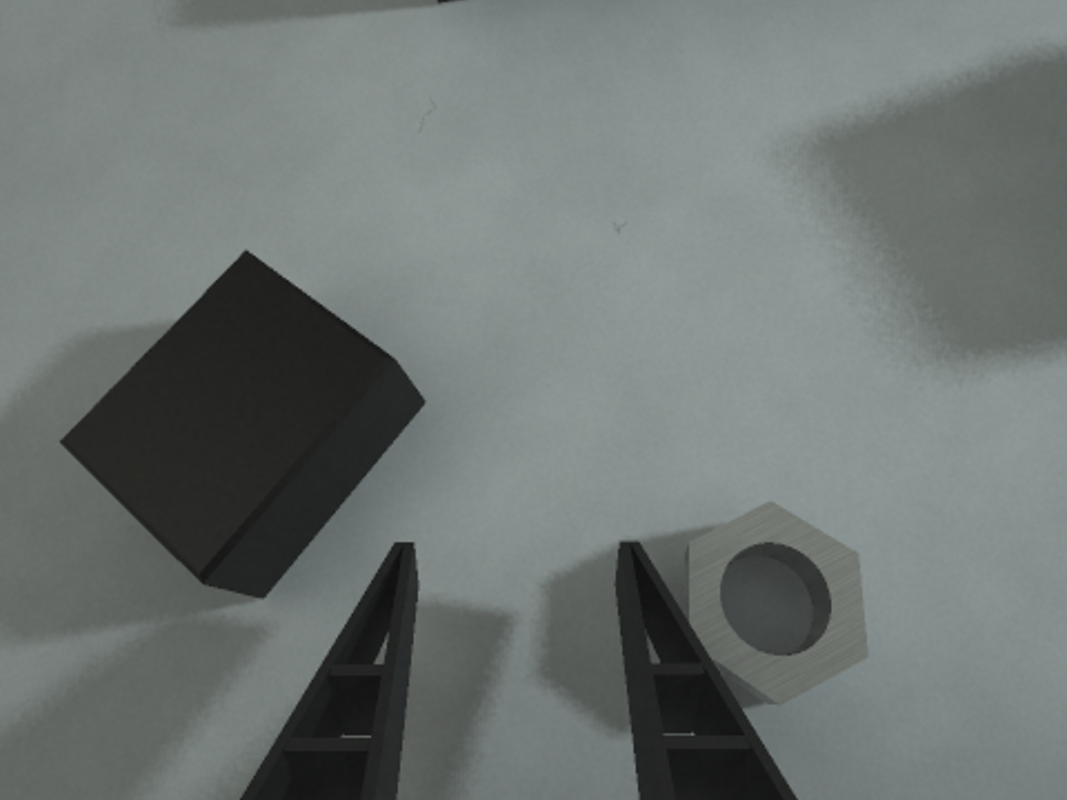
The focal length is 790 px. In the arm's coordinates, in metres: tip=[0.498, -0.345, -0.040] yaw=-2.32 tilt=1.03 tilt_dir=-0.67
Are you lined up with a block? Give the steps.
Block: pixel (245, 427)
Going straight down, the gripper lands at: (530, 577)
Offset right in the picture ≈ -0.045 m
Offset up in the picture ≈ 0.022 m
Picture right, in the arm's axes = (cos(yaw), sin(yaw)) = (cos(-2.32), sin(-2.32)) = (-0.681, -0.732)
Picture up, in the arm's axes = (-sin(yaw), cos(yaw)) = (0.732, -0.681)
Move = offset right · picture right + offset up · picture up = -0.045 · (-0.681, -0.732) + 0.022 · (0.732, -0.681) = (0.047, 0.018) m
Goal = tip + move = (0.498, -0.345) + (0.047, 0.018) = (0.545, -0.327) m
Length of the move = √(0.047² + 0.018²) = 0.050 m
Lined up (within 0.02 m)? 0.050 ≥ 0.02, so no
